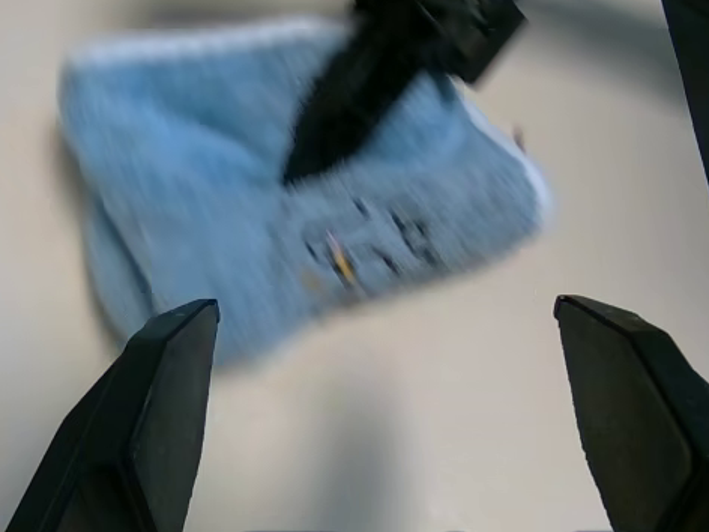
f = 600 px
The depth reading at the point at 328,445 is 18.3 cm.
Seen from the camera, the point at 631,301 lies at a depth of 24.9 cm.
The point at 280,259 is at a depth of 20.1 cm.
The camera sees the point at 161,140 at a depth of 20.1 cm.
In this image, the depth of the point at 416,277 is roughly 21.9 cm.
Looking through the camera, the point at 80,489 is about 6.9 cm away.
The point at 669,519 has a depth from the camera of 7.9 cm.
